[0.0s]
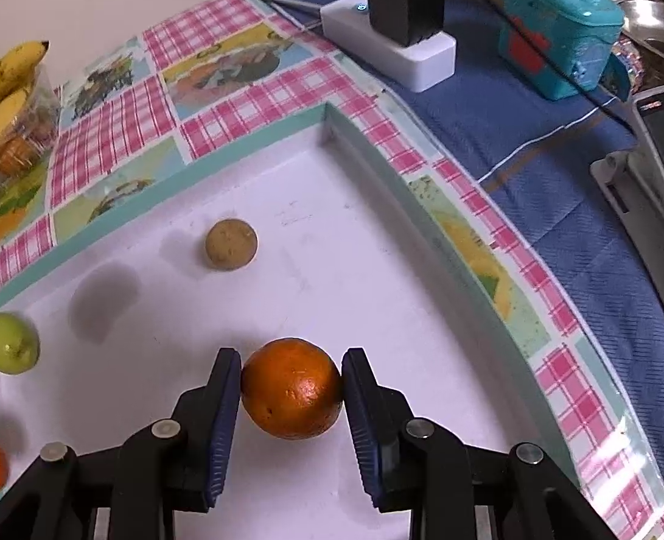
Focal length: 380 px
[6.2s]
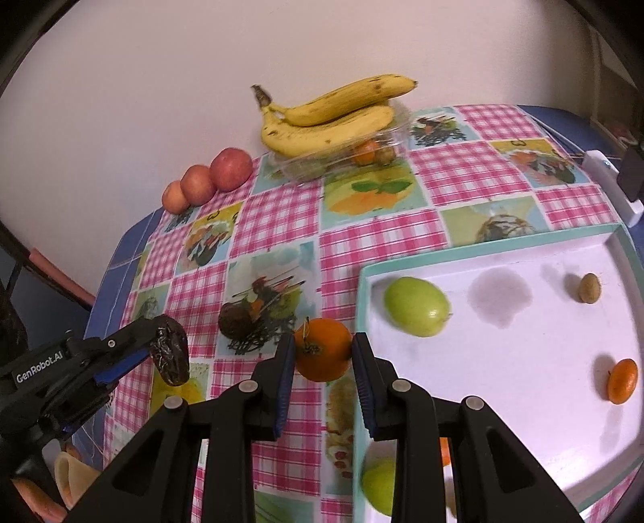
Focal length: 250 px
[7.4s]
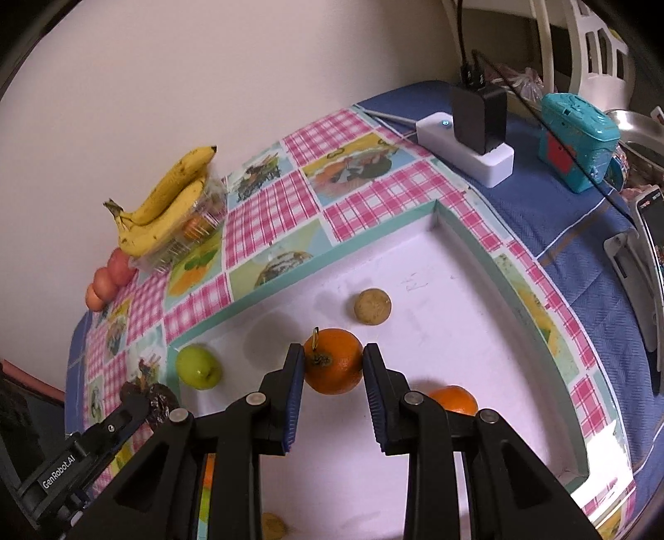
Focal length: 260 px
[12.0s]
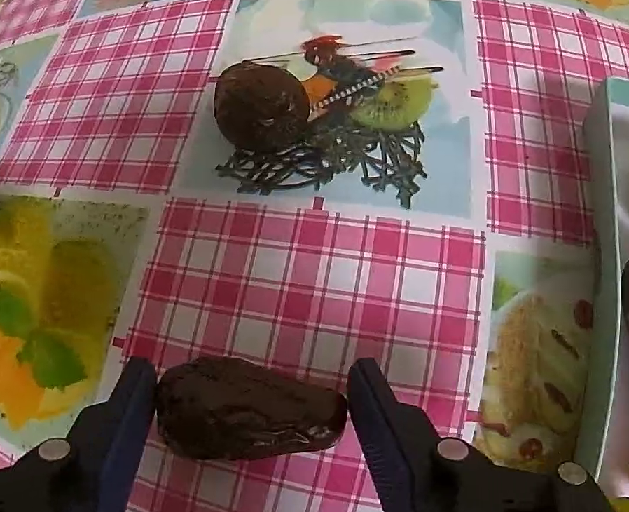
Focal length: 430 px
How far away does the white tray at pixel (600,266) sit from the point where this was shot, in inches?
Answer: 4.7
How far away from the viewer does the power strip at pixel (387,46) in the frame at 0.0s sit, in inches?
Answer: 8.9
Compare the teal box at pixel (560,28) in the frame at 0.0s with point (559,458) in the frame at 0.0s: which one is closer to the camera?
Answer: point (559,458) in the frame at 0.0s
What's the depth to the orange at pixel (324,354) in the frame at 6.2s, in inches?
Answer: 4.6
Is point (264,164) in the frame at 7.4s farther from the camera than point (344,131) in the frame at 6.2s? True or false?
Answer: true
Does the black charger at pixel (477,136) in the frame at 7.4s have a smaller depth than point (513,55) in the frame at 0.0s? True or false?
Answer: true
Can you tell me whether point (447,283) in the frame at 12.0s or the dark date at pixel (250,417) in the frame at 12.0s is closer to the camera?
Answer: dark date at pixel (250,417) in the frame at 12.0s
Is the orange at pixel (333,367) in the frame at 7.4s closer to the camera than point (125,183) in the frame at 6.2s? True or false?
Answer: true
